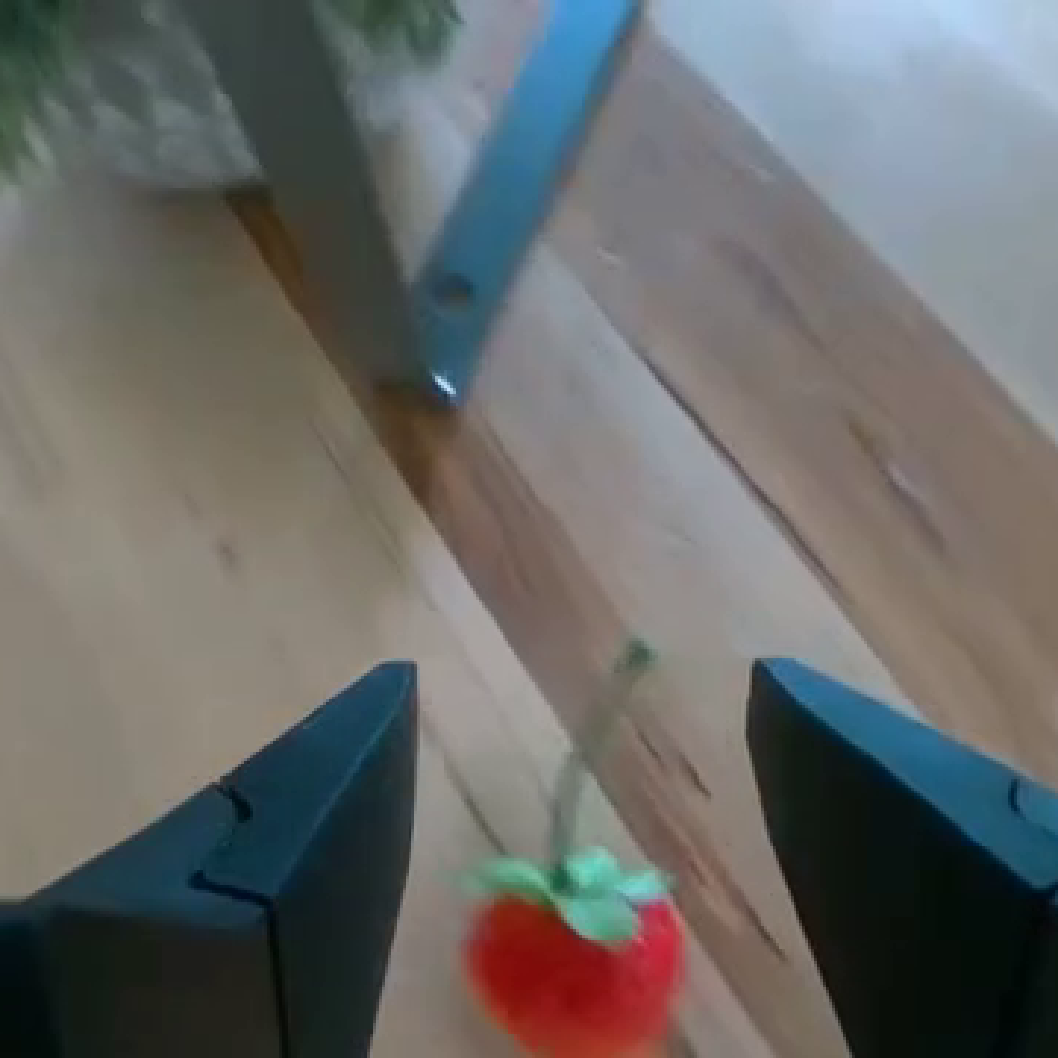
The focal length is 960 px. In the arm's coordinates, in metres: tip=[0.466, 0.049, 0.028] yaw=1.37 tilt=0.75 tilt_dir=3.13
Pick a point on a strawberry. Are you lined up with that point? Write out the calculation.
Strawberry: at (571, 950)
Spot straight below the gripper: (620, 733)
Error right in the image ~ -0.008 m
Error up in the image ~ -0.028 m
Image right, in the arm's axes = (cos(yaw), sin(yaw)) = (cos(1.37), sin(1.37)) = (0.199, 0.980)
Image up, in the arm's axes = (-sin(yaw), cos(yaw)) = (-0.980, 0.199)
Move = error right * image right + error up * image up = -0.008 * (0.199, 0.980) + (-0.028) * (-0.980, 0.199) = (0.026, -0.013) m
Target = tip + move = (0.466, 0.049) + (0.026, -0.013) = (0.492, 0.036) m
Distance to move = sqrt(0.026**2 + (-0.013)**2) = 0.029 m
Lined up (within 0.02 m)? 0.029 >= 0.02, so no
